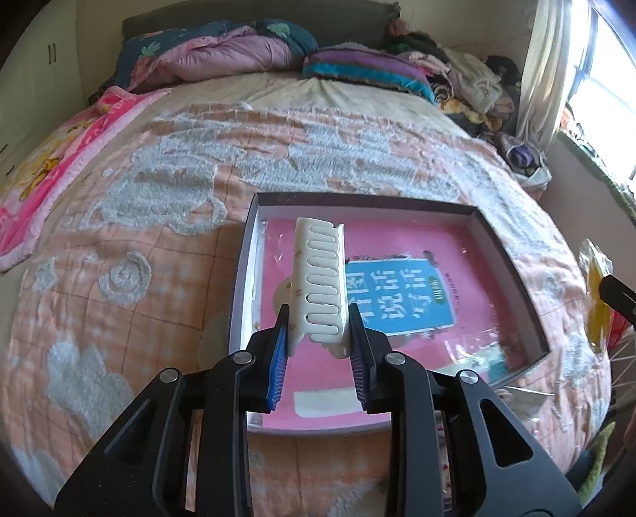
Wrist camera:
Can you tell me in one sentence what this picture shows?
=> A black two-fingered gripper holds a ridged white object above a pink-bottomed tray on a bed with rumpled bedding, with a pile of clothes and a bright window in the background.
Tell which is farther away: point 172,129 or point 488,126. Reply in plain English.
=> In terms of distance to the camera, between point 172,129 and point 488,126 the larger belongs to point 488,126.
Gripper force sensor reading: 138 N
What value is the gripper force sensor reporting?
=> 138 N
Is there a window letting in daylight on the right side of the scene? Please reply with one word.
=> Yes
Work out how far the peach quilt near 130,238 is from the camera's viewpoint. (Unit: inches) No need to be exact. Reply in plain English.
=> The image puts the peach quilt near 130,238 at a depth of 9 in.
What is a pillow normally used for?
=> It supports a person's head while they rest or sleep.
